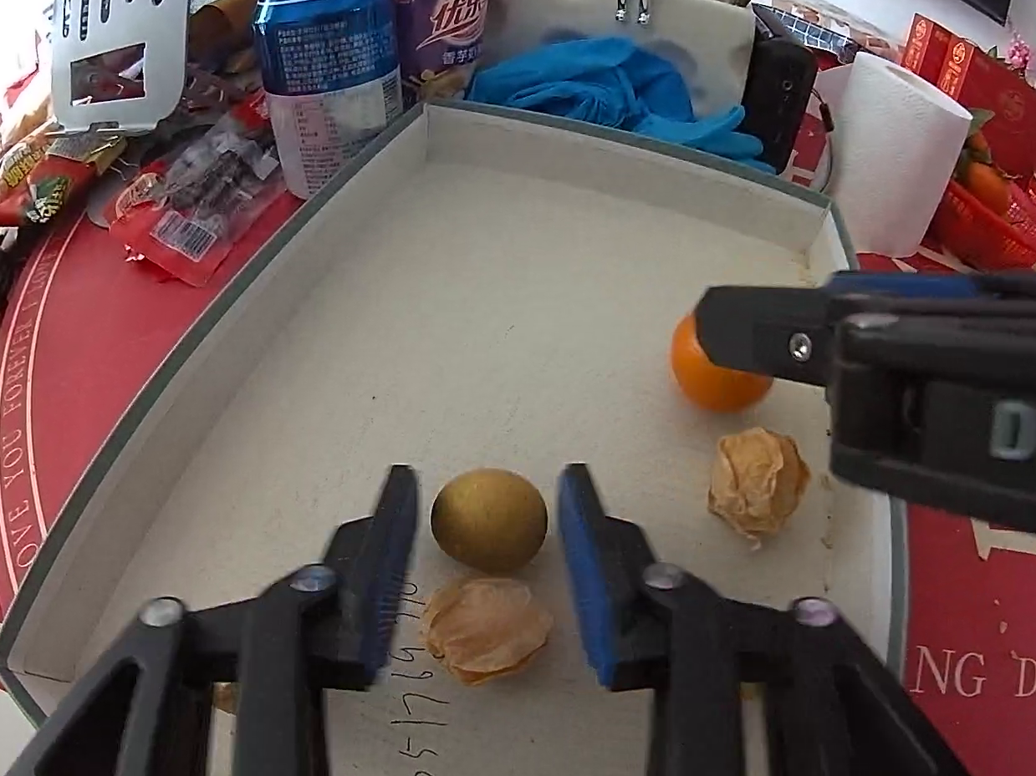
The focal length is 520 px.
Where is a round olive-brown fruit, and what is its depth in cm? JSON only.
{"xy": [487, 518], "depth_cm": 11.2}
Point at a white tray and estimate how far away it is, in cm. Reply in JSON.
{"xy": [477, 299], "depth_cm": 18.9}
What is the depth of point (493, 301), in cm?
18.9
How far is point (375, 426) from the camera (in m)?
0.154
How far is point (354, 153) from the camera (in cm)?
21.2
